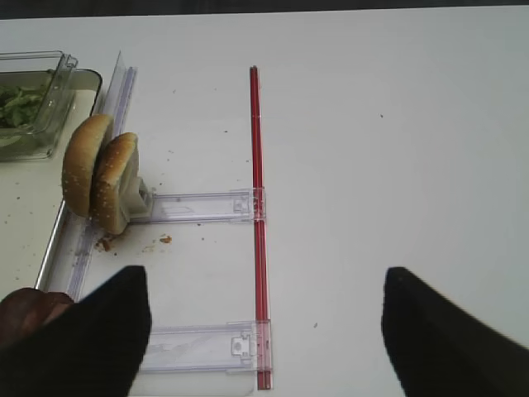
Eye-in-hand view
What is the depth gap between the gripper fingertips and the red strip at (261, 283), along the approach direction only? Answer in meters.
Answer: About 0.20 meters.
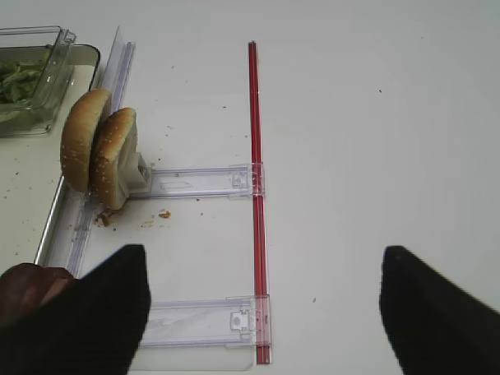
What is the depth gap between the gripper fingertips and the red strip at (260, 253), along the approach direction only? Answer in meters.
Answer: About 0.21 meters.
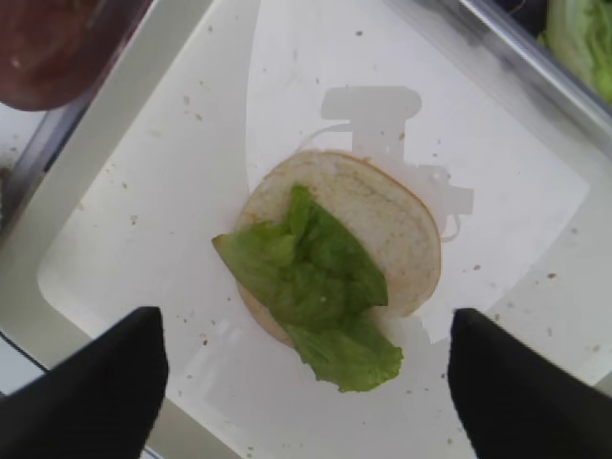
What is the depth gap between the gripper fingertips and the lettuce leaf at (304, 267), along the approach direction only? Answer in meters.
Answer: About 0.07 meters.
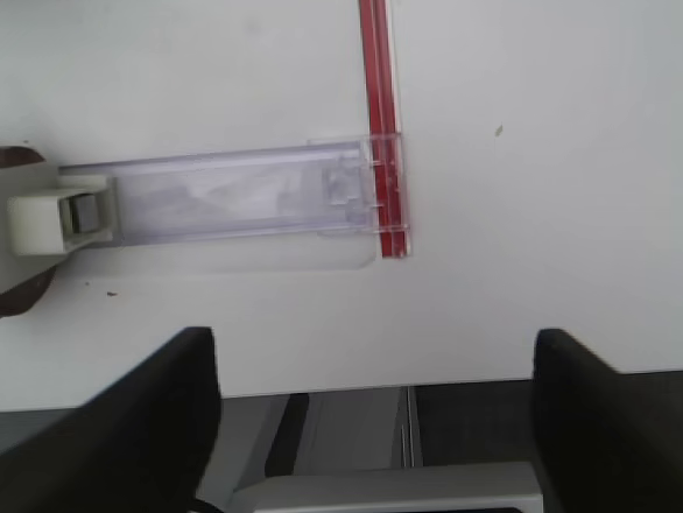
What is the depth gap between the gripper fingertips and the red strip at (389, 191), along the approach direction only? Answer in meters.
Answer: About 0.11 meters.
